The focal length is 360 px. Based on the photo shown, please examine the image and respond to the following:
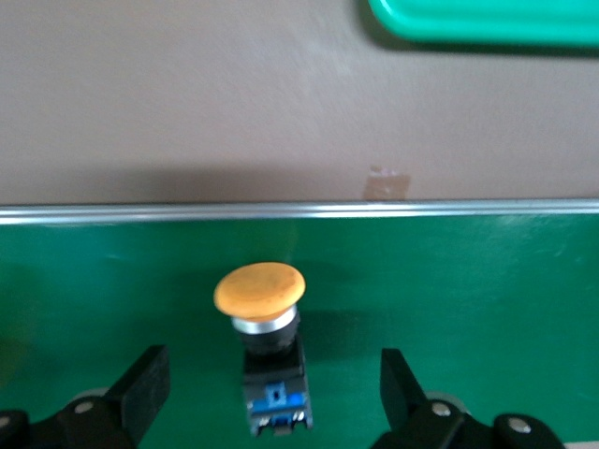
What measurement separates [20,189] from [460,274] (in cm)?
26.8

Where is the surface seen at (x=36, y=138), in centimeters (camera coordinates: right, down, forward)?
(-16.3, -5.3, 21.9)

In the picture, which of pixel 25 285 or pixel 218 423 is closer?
pixel 25 285

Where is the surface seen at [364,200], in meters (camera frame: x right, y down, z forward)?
(0.042, -0.017, 0.246)

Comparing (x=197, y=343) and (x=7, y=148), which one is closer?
(x=197, y=343)

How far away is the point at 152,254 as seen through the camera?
0.567ft

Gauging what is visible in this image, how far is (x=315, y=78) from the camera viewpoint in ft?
0.729

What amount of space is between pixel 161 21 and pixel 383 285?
0.639 ft

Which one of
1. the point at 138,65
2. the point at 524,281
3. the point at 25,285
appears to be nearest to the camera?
the point at 25,285

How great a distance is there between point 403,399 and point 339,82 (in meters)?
0.181

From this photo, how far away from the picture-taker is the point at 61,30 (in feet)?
0.673

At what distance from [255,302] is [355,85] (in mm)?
148

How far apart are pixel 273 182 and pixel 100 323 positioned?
0.416 feet

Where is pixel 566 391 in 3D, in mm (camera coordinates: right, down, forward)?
(157, 98, 213)

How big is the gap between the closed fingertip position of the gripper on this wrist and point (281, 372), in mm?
7

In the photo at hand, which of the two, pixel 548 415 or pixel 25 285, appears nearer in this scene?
pixel 25 285

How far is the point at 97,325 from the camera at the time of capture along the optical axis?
18.0 cm

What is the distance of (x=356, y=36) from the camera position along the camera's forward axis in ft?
0.712

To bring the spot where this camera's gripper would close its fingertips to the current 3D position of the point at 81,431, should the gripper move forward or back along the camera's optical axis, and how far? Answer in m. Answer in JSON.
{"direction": "back", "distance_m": 0.072}

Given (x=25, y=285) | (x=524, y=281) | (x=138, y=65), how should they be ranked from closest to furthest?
(x=25, y=285) → (x=524, y=281) → (x=138, y=65)

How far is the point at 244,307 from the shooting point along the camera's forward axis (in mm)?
158

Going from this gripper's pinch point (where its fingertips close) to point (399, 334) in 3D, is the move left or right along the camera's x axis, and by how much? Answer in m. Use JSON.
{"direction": "right", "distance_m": 0.063}

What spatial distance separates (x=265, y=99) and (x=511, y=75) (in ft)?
0.520

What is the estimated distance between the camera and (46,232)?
0.166 m

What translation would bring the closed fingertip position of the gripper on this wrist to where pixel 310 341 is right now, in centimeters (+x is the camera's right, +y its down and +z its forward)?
(1.5, 0.1, 2.7)

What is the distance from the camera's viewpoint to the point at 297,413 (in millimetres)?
164

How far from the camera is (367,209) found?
180 millimetres
